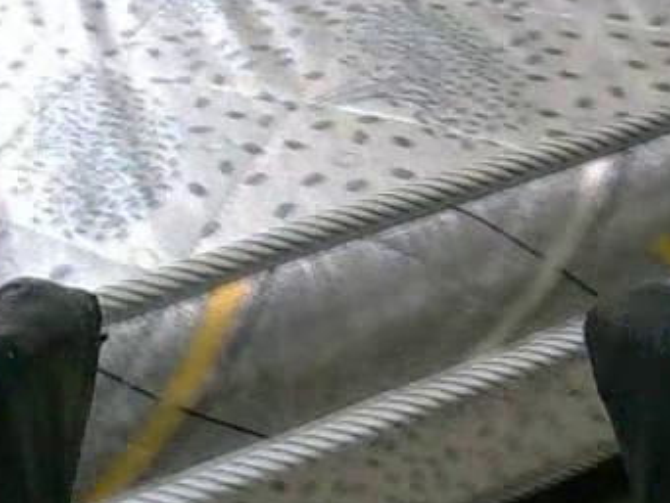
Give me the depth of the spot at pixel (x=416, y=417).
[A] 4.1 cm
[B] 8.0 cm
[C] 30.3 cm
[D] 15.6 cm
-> [C]
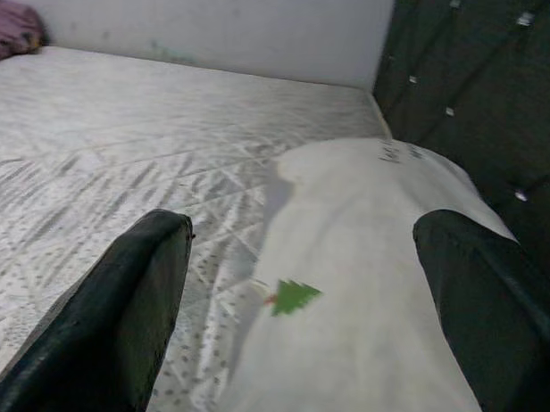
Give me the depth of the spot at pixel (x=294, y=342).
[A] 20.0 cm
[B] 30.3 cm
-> [B]
